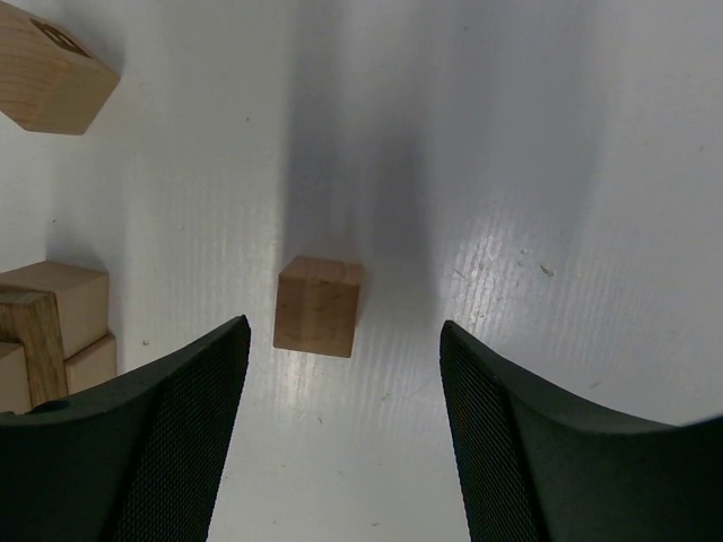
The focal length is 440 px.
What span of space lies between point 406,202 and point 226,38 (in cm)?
9.2

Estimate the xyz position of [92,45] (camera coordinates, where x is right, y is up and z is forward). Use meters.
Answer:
(-0.103, 0.088, 0.169)

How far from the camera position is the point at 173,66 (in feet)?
0.56

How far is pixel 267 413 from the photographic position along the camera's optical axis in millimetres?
206

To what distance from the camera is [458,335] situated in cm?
12.5

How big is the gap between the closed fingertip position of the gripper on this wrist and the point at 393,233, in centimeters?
5.1

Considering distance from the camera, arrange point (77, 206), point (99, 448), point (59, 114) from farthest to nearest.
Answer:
point (77, 206) > point (59, 114) > point (99, 448)

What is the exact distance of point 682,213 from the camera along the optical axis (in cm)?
17.3

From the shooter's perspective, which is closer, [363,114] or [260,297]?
[363,114]

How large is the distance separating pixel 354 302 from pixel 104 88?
0.413ft

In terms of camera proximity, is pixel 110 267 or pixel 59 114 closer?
pixel 59 114

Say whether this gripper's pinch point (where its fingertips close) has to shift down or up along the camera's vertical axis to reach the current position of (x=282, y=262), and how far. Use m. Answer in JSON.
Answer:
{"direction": "up", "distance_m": 0.022}

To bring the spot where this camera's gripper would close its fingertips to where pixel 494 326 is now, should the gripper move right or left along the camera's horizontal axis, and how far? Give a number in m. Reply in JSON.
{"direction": "right", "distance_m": 0.063}

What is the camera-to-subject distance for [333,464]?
211mm

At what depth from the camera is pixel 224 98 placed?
0.17 m

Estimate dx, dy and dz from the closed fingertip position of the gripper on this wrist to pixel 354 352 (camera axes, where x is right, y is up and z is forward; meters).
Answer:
(0.003, -0.017, 0.046)

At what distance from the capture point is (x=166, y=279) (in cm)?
19.1

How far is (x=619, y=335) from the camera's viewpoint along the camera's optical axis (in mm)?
187

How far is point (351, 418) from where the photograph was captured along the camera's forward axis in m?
0.20

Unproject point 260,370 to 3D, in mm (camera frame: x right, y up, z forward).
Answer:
(-45, -44, 200)

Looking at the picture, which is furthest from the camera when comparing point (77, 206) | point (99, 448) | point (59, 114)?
point (77, 206)

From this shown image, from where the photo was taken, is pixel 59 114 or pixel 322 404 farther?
pixel 322 404

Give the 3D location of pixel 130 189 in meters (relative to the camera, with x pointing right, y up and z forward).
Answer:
(-0.095, 0.035, 0.182)

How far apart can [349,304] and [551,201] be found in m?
0.09

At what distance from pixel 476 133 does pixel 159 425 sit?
0.14 m

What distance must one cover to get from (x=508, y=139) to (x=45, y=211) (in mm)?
194
